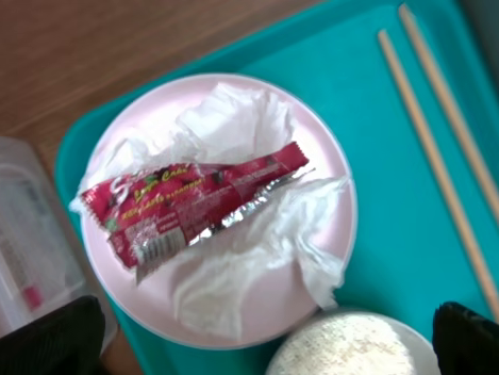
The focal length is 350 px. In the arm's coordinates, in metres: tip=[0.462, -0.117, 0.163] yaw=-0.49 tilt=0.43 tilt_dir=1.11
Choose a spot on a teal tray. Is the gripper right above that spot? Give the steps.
Teal tray: pixel (315, 54)
Where the gripper would land: (271, 238)
Offset right in the picture ≈ 0.030 m
Offset up in the picture ≈ 0.129 m
Picture right, in the arm's axes = (cos(yaw), sin(yaw)) = (cos(-0.49), sin(-0.49)) = (0.882, -0.471)
Picture up, in the arm's axes = (-sin(yaw), cos(yaw)) = (0.471, 0.882)
Move = offset right × picture right + offset up × picture up = 0.030 × (0.882, -0.471) + 0.129 × (0.471, 0.882) = (0.087, 0.100) m
Goal = tip + move = (0.462, -0.117) + (0.087, 0.100) = (0.549, -0.017) m
Distance to move = √(0.087² + 0.100²) = 0.133 m
Lined up (within 0.02 m)? 0.133 ≥ 0.02, so no
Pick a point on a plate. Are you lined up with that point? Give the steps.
Plate: pixel (280, 305)
Where the gripper would land: (271, 238)
Offset right in the picture ≈ 0.007 m
Offset up in the picture ≈ -0.049 m
Picture right, in the arm's axes = (cos(yaw), sin(yaw)) = (cos(-0.49), sin(-0.49)) = (0.882, -0.471)
Picture up, in the arm's axes = (-sin(yaw), cos(yaw)) = (0.471, 0.882)
Move = offset right × picture right + offset up × picture up = 0.007 × (0.882, -0.471) + (-0.049) × (0.471, 0.882) = (-0.017, -0.047) m
Goal = tip + move = (0.462, -0.117) + (-0.017, -0.047) = (0.445, -0.164) m
Distance to move = √((-0.017)² + (-0.047)²) = 0.050 m
Lined up (within 0.02 m)? 0.050 ≥ 0.02, so no
